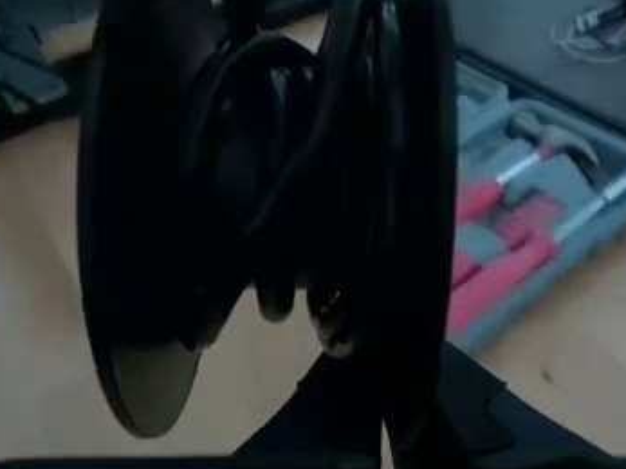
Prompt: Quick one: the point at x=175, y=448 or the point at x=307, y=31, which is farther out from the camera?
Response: the point at x=307, y=31

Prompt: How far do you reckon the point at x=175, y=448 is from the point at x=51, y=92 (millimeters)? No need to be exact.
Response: 358 mm

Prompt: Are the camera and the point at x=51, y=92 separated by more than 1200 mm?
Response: no

